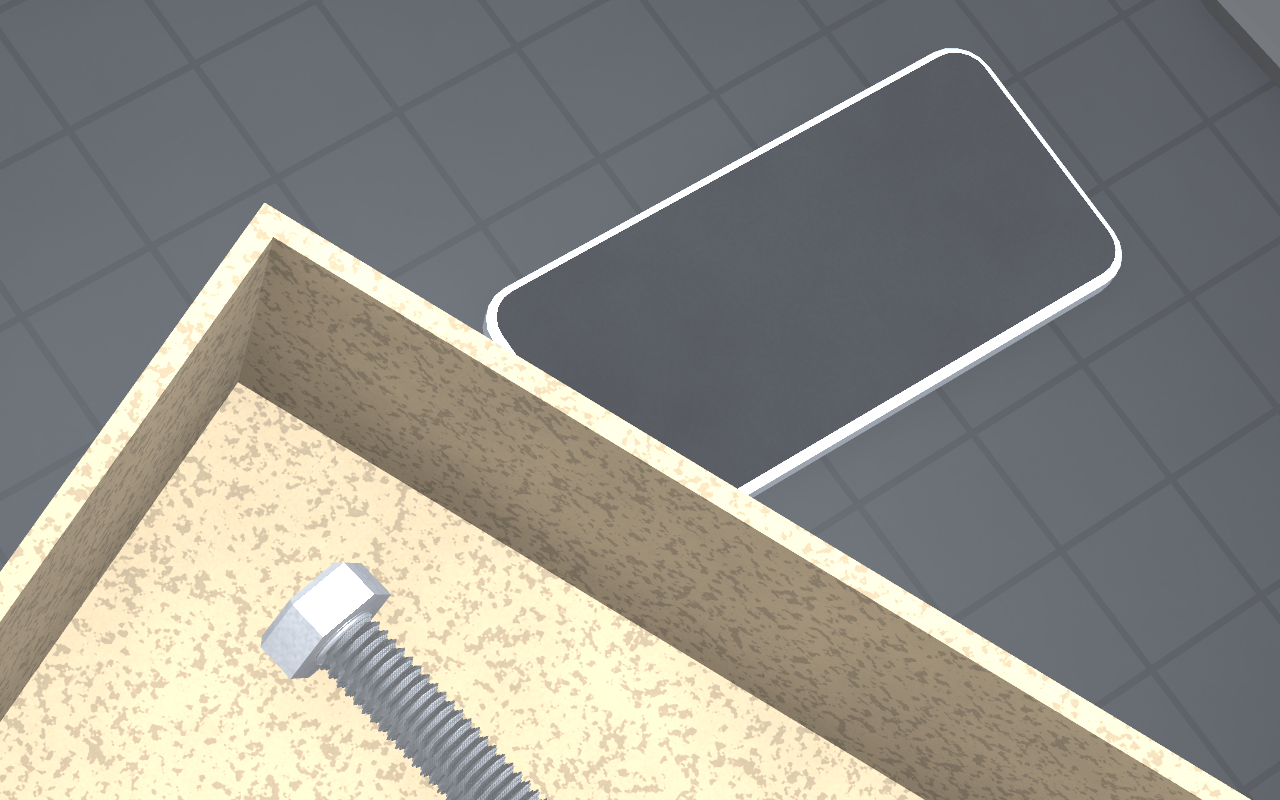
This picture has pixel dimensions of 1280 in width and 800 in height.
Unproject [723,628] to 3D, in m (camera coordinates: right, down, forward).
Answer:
(0.018, 0.048, 0.808)

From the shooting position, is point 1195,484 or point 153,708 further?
point 1195,484

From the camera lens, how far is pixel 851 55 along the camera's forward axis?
0.90 metres

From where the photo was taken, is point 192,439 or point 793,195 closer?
point 192,439

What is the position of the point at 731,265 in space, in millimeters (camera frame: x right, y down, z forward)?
(21, -30, 862)

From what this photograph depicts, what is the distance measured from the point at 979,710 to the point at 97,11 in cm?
25.9

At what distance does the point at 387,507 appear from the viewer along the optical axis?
0.83m

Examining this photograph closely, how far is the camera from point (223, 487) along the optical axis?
32.40 inches

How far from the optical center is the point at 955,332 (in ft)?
2.84

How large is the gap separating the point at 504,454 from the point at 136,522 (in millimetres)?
82

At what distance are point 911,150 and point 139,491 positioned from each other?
0.20m

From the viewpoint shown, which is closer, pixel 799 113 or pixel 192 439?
pixel 192 439

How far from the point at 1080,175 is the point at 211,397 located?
0.22m

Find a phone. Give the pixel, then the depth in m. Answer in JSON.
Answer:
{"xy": [821, 276], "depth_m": 0.866}

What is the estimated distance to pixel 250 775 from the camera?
0.80m

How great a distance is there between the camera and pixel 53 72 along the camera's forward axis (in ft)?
2.82

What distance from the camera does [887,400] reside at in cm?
85.6

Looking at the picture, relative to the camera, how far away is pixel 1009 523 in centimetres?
85.9
